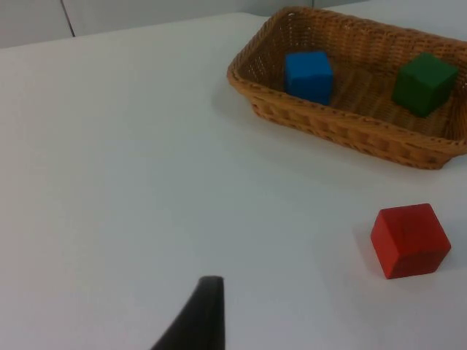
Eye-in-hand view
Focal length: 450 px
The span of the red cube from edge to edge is 7 centimetres.
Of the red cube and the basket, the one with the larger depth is the basket.
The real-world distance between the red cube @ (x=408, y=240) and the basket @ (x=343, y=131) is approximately 16 centimetres.
